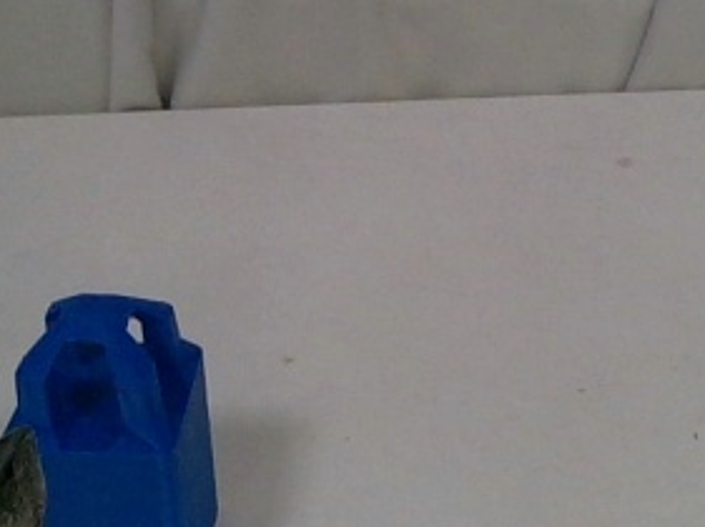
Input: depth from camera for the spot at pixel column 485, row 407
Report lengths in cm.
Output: The spot at pixel column 485, row 407 sits about 37.9 cm away.
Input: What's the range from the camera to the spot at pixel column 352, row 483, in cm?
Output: Its depth is about 34.5 cm.
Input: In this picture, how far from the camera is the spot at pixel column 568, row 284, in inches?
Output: 17.8 in, roughly.
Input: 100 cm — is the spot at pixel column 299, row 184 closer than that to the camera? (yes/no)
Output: Yes.
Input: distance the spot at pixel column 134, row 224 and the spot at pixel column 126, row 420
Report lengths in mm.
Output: About 245 mm, straight-line.
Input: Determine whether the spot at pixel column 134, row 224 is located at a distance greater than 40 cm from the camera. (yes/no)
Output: Yes.
